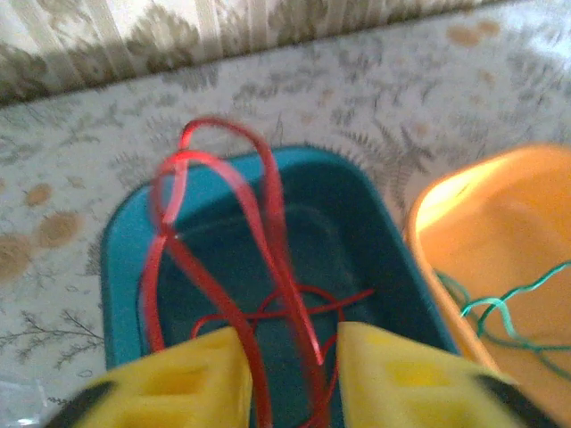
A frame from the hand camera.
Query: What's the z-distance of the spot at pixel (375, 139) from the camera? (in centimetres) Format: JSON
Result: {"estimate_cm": 32.1}
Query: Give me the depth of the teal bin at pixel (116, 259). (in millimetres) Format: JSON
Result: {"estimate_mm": 192}
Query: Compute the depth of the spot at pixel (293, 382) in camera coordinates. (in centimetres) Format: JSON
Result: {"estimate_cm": 21.9}
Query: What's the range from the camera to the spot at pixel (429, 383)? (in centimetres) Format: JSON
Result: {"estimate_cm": 6.8}
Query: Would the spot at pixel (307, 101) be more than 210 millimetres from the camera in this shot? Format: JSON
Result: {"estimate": true}
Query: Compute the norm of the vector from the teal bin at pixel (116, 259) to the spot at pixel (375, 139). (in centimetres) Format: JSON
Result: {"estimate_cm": 23.7}
